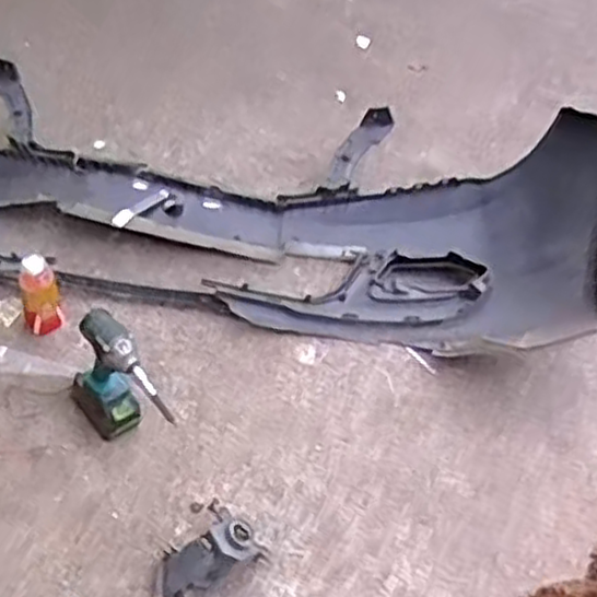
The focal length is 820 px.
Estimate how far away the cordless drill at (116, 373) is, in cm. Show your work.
Edge pixels: (81, 319), (136, 426)
Physical size ≈ 21.6 cm
Size in pixels = √((136 − 81)² + (426 − 319)²) = 120 px
Depth = focal length × physical size / size in pixels = 820 × 21.6 / 120 = 147.6 cm
